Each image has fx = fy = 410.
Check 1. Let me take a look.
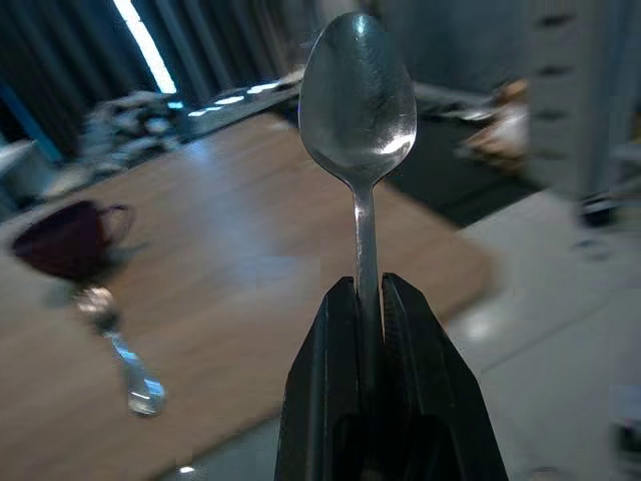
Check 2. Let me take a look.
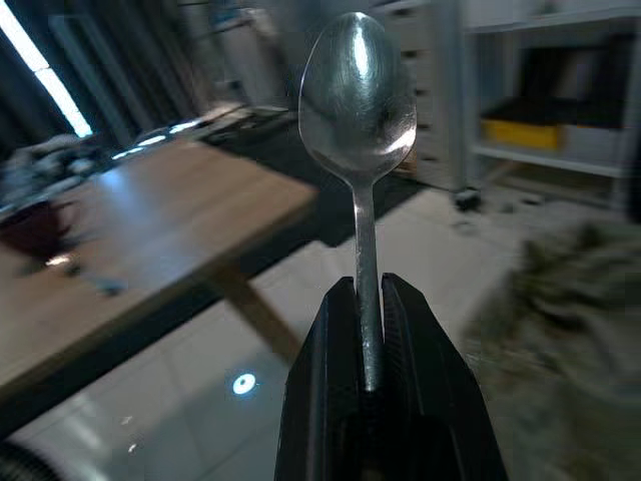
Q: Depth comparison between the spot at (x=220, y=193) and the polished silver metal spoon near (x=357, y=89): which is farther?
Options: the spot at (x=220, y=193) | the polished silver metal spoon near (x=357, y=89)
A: the spot at (x=220, y=193)
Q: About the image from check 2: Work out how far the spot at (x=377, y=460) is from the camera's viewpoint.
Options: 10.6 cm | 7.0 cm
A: 7.0 cm
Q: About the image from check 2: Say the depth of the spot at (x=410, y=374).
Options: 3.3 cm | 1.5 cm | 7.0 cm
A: 7.0 cm
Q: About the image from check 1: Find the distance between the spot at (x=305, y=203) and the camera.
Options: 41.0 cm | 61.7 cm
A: 41.0 cm
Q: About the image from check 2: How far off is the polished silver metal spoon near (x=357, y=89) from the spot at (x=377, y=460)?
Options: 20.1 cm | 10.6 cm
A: 10.6 cm
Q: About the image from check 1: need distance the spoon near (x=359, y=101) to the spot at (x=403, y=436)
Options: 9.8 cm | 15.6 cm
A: 9.8 cm
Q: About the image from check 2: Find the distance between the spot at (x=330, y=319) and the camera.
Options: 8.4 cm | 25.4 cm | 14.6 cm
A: 8.4 cm
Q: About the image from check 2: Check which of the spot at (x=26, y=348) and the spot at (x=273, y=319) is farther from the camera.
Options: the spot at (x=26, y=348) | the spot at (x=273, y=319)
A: the spot at (x=273, y=319)
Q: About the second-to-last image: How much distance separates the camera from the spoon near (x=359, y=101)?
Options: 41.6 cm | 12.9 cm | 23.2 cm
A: 12.9 cm
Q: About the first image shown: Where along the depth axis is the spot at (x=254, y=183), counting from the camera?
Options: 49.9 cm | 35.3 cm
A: 49.9 cm
